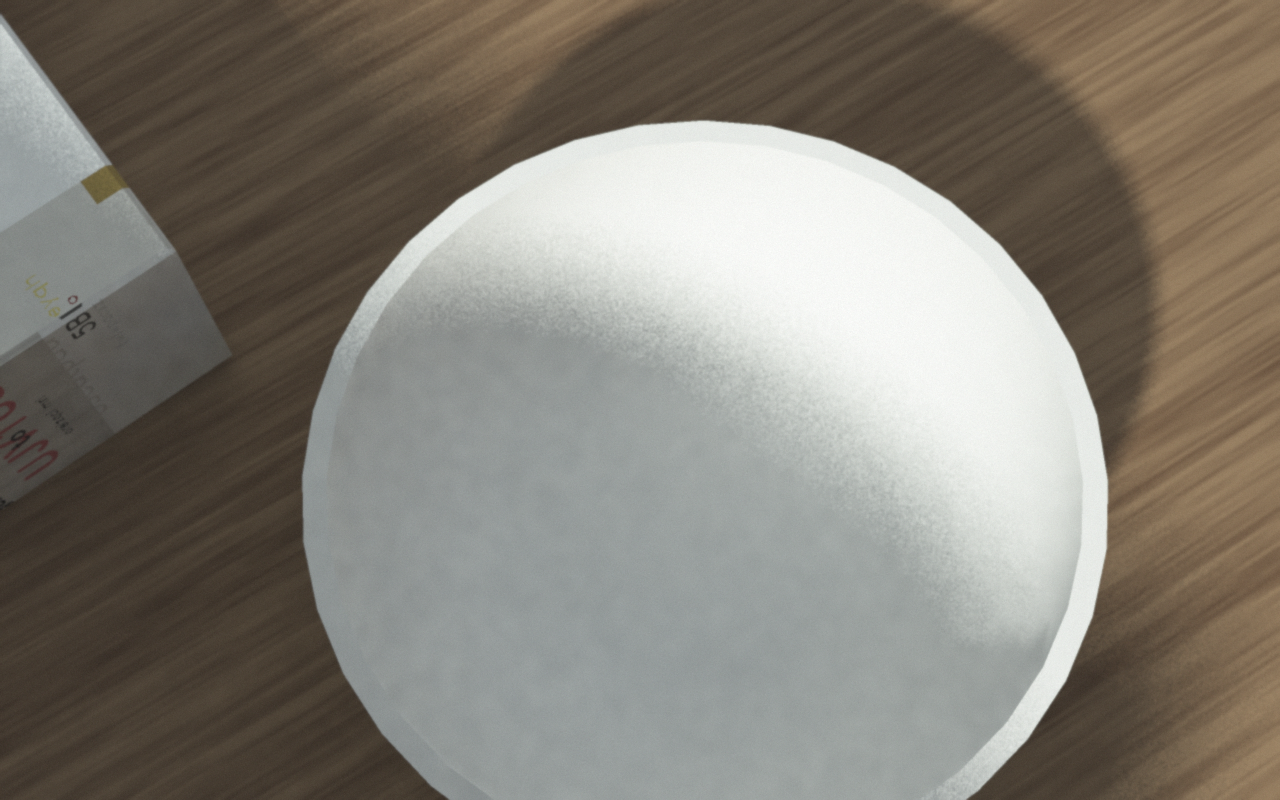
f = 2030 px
What's the camera's distance to the bowl at 704,482? Tell me briefly.
Depth: 27.9cm.

Depth of point 118,364 from the viewer? Answer in a sentence.
It's 27.0cm away.

How far apart are the bowl at 704,482 and point 626,164 in real space, point to point? Tell me briefly.
Approximately 4.5cm.

Camera-to-point 1041,358 range? Tell me briefly.
Estimated at 25.6cm.

